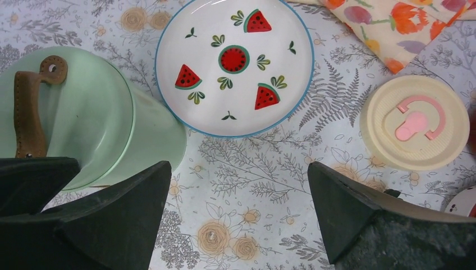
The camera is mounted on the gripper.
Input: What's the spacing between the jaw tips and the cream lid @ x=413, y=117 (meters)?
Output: Approximately 0.249 m.
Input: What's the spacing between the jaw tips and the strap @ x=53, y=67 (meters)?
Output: Approximately 0.147 m.
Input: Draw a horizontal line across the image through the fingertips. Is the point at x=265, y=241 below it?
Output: Yes.
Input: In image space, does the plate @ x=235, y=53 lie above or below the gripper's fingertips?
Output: Above.
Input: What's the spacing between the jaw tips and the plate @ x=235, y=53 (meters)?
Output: Approximately 0.219 m.
